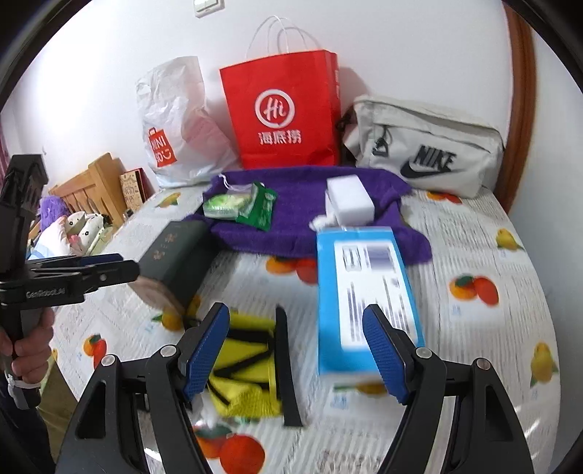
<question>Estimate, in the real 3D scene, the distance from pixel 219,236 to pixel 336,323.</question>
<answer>21.1 centimeters</answer>
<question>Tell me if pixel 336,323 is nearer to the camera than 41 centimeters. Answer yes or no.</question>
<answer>yes</answer>
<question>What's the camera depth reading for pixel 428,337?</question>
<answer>20.0 centimeters</answer>
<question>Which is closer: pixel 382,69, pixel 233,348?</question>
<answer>pixel 233,348</answer>
